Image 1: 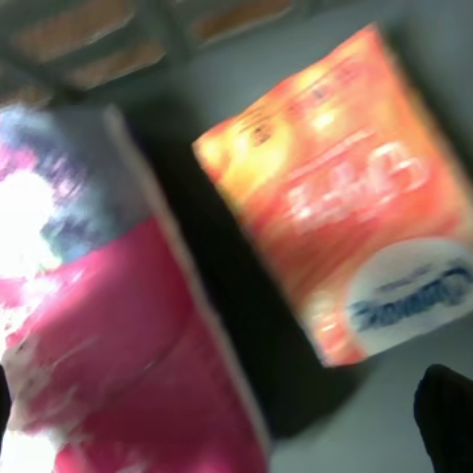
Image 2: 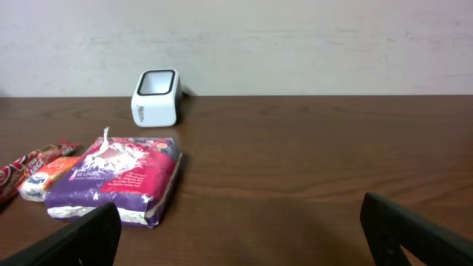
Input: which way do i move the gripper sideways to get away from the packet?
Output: Right
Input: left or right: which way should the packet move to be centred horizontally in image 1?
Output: Left
